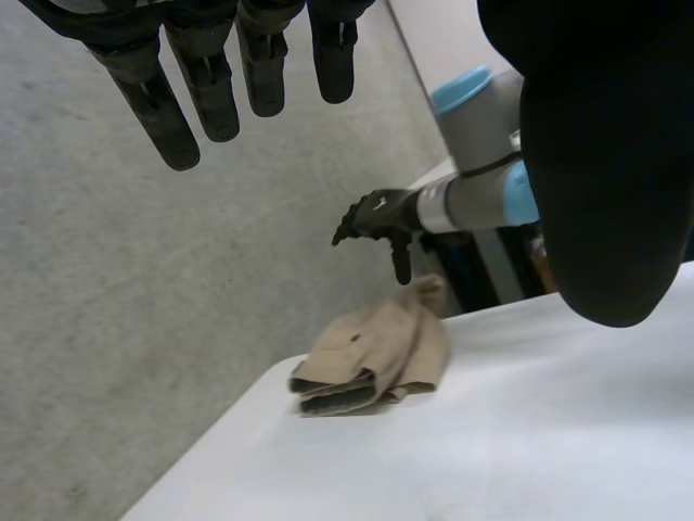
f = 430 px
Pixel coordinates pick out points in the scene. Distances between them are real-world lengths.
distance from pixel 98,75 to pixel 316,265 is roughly 655 millimeters
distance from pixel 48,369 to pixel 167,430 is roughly 211 millimeters
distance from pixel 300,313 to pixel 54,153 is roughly 611 millimeters
